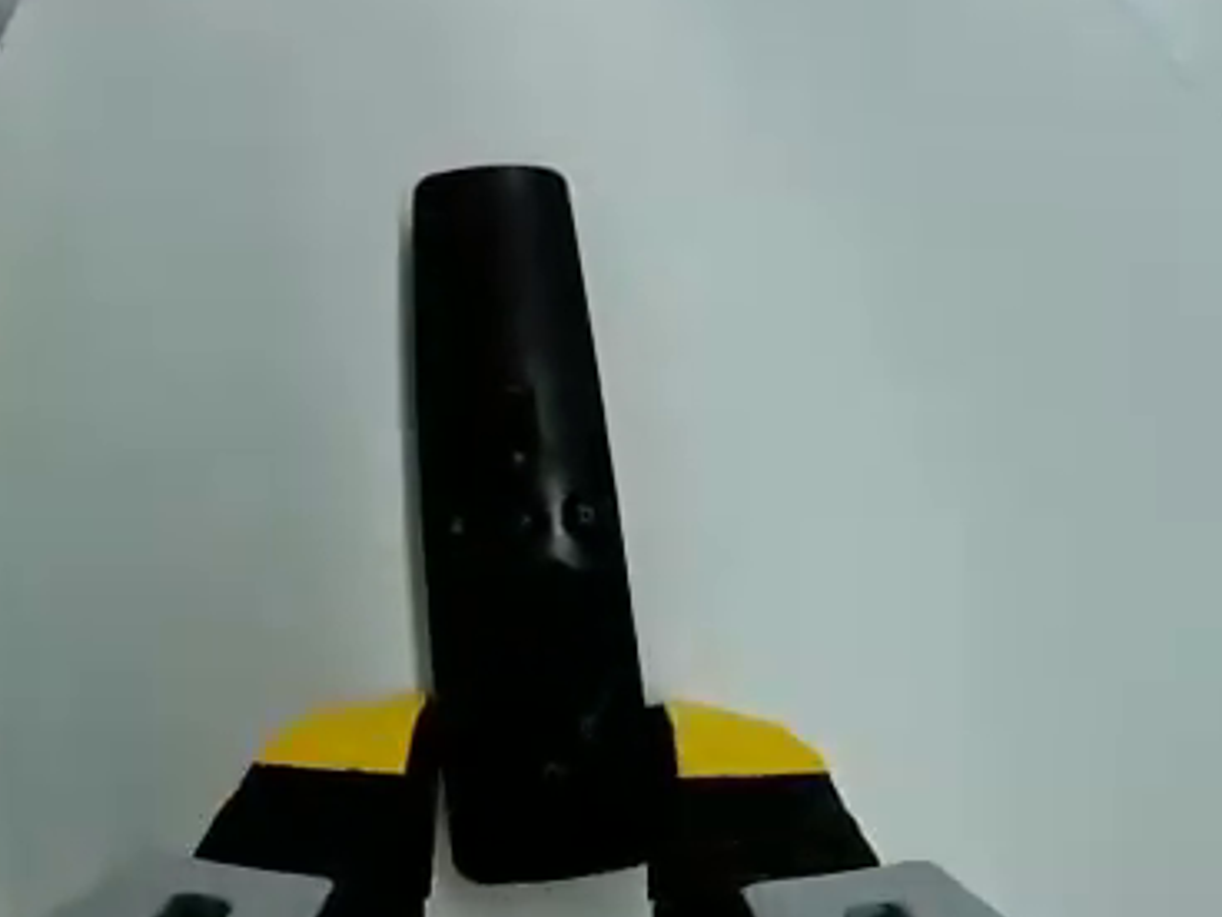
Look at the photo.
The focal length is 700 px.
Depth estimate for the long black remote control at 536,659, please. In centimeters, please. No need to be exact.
Approximately 11 cm
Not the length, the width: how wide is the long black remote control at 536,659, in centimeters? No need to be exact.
Approximately 4 cm
